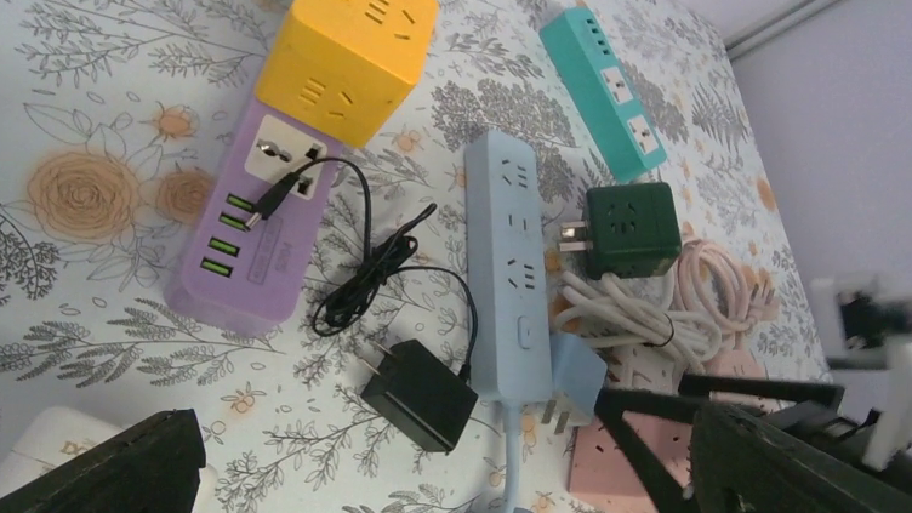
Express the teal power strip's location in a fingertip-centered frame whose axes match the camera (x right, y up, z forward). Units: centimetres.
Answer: (12.4, 20.6, 35.6)
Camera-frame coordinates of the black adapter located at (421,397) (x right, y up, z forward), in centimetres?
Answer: (-0.6, -7.3, 25.7)
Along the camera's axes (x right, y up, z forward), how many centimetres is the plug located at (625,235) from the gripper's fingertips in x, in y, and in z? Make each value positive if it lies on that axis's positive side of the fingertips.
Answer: (12.9, 4.2, 26.1)
